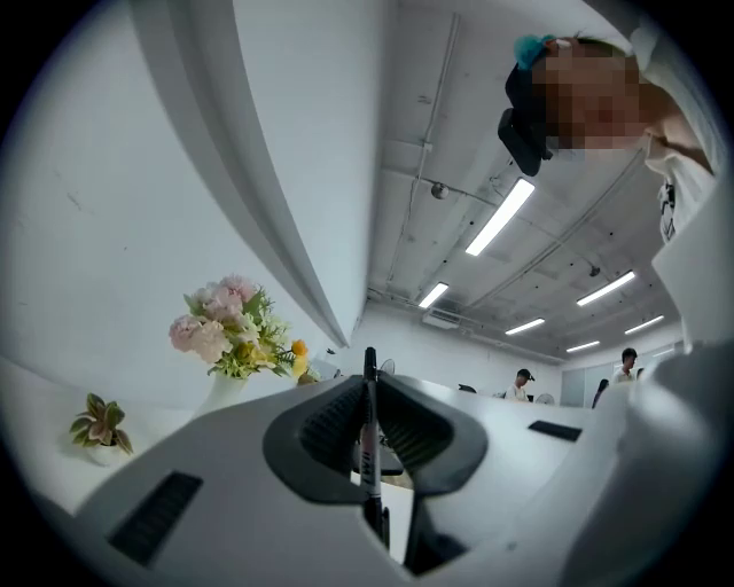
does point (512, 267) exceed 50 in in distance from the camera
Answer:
yes
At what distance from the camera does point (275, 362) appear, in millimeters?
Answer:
272 mm
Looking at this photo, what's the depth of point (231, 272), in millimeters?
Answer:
562 mm
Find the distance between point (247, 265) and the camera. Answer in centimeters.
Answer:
64 cm
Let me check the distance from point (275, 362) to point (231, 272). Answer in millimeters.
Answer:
505 mm
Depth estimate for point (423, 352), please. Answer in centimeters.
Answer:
460 cm
